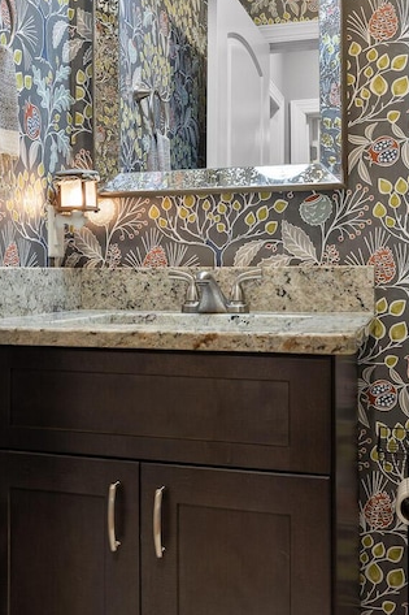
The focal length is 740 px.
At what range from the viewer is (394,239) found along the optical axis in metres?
1.78

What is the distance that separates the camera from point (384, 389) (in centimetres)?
179

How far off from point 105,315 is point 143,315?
0.10 meters

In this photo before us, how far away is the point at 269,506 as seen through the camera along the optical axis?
1.28 meters

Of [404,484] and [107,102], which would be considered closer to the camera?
[404,484]

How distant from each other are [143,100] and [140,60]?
11 cm

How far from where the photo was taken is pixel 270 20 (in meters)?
1.85

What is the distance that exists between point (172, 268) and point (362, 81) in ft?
2.19

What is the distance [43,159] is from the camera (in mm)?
1887

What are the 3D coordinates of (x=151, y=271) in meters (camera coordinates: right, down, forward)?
(-0.14, -0.10, 1.95)

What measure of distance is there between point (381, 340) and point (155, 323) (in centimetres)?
55

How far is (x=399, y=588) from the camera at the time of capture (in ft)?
5.93

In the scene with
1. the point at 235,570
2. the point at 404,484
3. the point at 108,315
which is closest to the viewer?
the point at 235,570

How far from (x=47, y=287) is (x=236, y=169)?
0.57 meters

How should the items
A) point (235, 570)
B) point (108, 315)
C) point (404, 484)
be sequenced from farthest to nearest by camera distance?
point (108, 315) → point (404, 484) → point (235, 570)

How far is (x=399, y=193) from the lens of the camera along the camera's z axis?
69.6 inches

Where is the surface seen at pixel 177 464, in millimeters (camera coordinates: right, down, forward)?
(-49, 276, 1332)

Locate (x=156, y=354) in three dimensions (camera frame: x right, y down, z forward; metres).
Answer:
(-0.09, 0.08, 1.33)

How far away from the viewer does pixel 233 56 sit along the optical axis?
73.8 inches

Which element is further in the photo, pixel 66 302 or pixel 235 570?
pixel 66 302

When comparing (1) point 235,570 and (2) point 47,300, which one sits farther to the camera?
(2) point 47,300

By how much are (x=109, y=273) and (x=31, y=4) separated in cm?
71

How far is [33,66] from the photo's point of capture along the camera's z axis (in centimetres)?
182
